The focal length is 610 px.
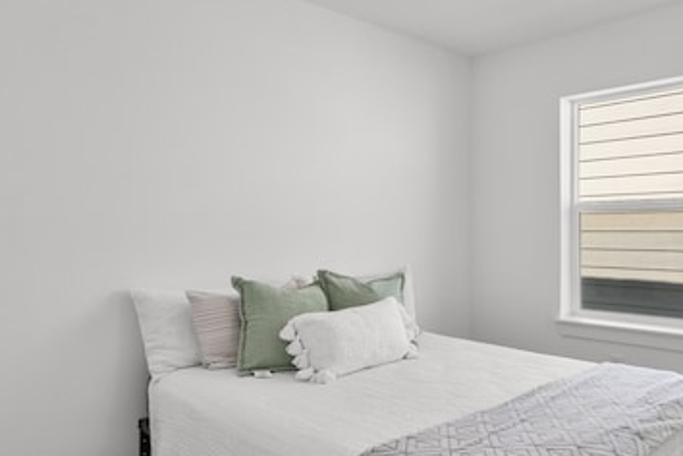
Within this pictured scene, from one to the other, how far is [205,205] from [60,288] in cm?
73

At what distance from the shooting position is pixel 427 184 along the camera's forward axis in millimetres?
4172

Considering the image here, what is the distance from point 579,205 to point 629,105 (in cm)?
72

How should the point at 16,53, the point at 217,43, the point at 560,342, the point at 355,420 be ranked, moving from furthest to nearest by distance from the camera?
the point at 560,342 > the point at 217,43 > the point at 16,53 > the point at 355,420

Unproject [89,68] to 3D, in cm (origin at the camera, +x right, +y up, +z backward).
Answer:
(-106, 69, -286)

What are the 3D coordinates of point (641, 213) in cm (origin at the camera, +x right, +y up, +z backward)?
(189, 9, -358)

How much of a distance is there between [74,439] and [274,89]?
193 centimetres

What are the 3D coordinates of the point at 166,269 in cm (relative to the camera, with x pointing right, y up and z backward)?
(-80, -20, -305)

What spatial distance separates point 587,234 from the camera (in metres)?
3.88

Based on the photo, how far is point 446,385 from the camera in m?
2.41

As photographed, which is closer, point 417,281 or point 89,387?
point 89,387

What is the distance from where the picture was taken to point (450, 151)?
4.33 meters

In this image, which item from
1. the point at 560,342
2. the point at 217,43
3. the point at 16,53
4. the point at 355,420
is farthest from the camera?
the point at 560,342

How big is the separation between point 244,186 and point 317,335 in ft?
3.28

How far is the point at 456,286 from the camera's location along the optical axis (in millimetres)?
4347

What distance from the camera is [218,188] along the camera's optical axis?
10.6ft

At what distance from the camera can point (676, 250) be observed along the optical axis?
3384 mm

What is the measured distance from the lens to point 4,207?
2.66 metres

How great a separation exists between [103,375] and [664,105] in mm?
3366

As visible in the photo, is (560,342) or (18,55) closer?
(18,55)

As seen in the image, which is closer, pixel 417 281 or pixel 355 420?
pixel 355 420

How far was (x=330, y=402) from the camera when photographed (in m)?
2.26

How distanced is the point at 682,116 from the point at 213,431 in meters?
3.04
